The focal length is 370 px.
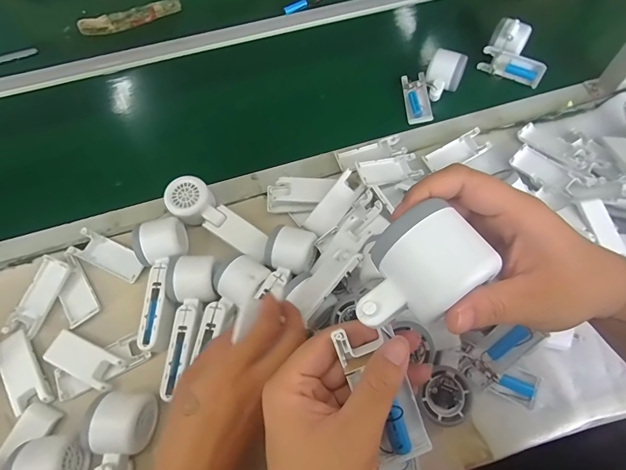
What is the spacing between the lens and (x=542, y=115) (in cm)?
57.5

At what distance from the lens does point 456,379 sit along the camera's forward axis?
385mm

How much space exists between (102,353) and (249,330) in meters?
0.255

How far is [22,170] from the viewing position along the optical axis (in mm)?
630

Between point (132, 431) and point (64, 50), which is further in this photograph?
point (64, 50)

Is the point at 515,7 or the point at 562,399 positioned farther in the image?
the point at 515,7

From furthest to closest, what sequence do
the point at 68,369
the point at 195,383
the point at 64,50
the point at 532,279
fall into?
1. the point at 64,50
2. the point at 68,369
3. the point at 195,383
4. the point at 532,279

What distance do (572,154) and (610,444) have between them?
37.9 centimetres

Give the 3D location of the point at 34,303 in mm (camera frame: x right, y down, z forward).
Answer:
(-359, 88, 509)

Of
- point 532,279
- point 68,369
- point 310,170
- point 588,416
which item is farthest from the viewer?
point 310,170

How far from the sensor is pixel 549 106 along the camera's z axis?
0.587 meters

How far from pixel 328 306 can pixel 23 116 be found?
59.4 cm

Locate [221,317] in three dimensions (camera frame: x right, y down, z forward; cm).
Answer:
(-10.6, 9.6, 44.6)

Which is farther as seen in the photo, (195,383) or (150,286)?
(150,286)

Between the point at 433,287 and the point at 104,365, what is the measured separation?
42.9 cm

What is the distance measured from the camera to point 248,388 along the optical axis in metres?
0.299

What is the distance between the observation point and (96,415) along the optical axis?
0.401 metres

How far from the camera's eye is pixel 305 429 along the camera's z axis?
21.5 cm

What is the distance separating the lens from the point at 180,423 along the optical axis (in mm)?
285

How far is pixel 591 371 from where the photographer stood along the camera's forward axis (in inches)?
16.31

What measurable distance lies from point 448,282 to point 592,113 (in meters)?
0.556

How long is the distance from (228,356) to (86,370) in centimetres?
25.8

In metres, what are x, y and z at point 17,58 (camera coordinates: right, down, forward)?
(-0.552, -0.333, 0.721)
